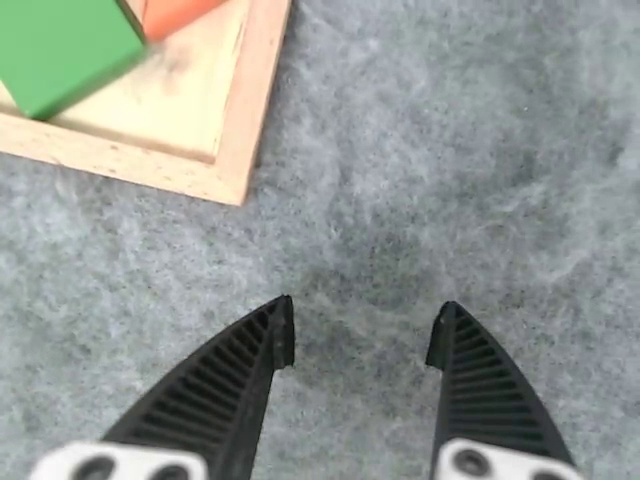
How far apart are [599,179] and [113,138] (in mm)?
144

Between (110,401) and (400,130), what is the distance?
116 mm

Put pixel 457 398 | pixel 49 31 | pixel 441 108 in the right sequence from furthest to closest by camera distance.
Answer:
1. pixel 441 108
2. pixel 49 31
3. pixel 457 398

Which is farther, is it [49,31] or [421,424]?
[421,424]

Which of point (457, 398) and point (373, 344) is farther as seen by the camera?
point (373, 344)

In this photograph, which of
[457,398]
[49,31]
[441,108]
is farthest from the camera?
[441,108]

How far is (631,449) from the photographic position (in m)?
0.151

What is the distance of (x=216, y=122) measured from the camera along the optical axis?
12.7 centimetres

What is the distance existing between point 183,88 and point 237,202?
0.035 m

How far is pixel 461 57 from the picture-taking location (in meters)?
0.134

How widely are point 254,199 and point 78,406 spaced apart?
0.079 m

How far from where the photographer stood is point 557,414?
0.481ft

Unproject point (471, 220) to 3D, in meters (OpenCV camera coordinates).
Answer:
(0.047, -0.004, 0.138)

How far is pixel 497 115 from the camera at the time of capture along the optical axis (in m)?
0.136

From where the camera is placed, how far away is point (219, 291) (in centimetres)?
13.3

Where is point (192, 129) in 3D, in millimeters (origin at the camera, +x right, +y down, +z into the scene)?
(-34, -29, 126)

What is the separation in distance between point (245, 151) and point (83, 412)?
89 millimetres

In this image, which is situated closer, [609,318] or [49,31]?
[49,31]

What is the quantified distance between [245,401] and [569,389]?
111 millimetres

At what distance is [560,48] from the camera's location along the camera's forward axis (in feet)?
0.446

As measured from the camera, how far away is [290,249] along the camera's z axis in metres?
0.134

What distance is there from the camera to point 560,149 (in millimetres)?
138

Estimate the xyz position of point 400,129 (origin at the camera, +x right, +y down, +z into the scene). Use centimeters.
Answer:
(2.5, -3.1, 13.4)
